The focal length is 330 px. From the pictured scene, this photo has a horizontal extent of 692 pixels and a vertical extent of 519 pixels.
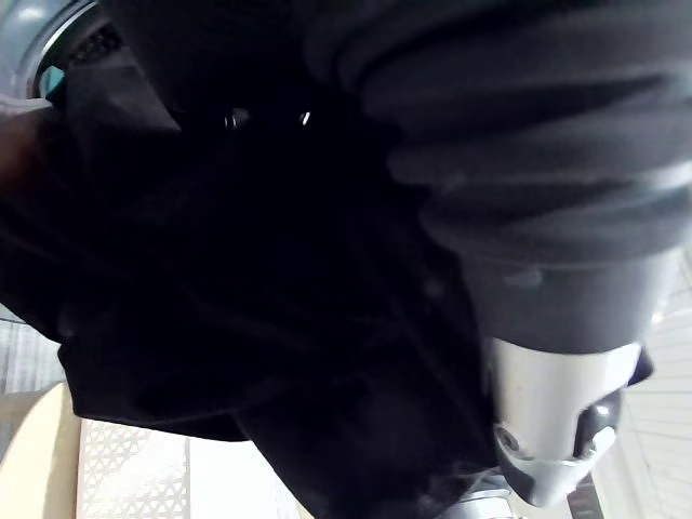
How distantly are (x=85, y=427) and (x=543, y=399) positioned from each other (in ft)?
1.345

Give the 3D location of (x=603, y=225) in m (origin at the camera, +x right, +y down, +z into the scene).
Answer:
(0.042, -0.008, 0.055)

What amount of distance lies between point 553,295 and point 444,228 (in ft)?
0.083

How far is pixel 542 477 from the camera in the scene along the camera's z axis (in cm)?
8.1

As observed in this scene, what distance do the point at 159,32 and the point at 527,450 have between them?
12.0 centimetres

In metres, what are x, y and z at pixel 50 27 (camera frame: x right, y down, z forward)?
(-0.473, -0.379, 0.495)

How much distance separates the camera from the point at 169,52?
0.065 m

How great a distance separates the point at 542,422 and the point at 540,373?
1.3 centimetres

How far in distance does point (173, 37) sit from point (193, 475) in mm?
346

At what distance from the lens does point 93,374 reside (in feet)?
0.385

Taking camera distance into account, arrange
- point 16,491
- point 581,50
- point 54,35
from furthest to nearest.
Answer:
point 54,35 → point 16,491 → point 581,50

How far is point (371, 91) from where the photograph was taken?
0.180ft

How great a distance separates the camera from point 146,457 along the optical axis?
0.301 metres

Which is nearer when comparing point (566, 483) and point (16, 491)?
point (566, 483)

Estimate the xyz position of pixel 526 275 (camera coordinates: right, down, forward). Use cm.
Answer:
(3.2, 0.1, 6.0)

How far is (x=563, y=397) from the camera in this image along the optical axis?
0.248ft

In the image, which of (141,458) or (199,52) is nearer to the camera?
(199,52)

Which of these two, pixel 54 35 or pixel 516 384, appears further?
pixel 54 35

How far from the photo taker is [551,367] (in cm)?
7.3

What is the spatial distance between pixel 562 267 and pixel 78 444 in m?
0.456

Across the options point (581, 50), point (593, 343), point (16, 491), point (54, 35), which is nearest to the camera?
point (581, 50)

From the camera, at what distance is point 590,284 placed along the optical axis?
0.205 feet

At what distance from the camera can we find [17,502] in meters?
0.273
